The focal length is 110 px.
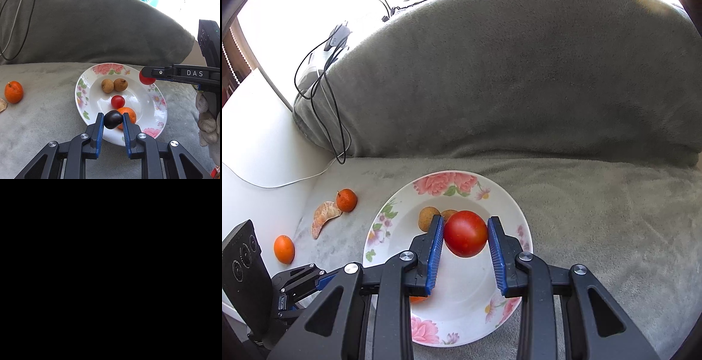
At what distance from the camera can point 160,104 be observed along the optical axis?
203 mm

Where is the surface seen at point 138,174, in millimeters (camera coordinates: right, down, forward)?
(43, 132, 121)

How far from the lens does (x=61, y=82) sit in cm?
19.8

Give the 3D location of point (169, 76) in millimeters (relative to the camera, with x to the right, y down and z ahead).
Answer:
(86, -19, 136)

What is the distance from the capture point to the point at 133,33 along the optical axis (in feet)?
0.83

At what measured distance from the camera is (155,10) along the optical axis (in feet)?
0.69

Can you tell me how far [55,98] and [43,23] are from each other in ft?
0.55

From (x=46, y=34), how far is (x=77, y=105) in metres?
0.18

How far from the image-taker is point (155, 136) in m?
0.14

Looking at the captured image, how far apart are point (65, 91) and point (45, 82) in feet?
0.17

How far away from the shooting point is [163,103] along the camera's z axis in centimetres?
20.1

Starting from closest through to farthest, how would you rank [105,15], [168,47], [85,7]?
[85,7], [105,15], [168,47]

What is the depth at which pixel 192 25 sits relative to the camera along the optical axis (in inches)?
39.26

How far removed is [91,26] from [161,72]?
18.2 centimetres

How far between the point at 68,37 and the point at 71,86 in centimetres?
11.9

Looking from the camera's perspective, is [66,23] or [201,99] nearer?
[201,99]

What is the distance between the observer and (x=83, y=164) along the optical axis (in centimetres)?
5.4

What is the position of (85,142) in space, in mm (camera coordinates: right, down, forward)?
(-19, 41, 73)

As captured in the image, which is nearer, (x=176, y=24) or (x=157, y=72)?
(x=157, y=72)

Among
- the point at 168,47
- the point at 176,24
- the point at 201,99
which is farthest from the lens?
the point at 168,47

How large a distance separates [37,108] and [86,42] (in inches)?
7.36

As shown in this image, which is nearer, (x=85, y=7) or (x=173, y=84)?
(x=85, y=7)

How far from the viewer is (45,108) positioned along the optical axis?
0.510ft
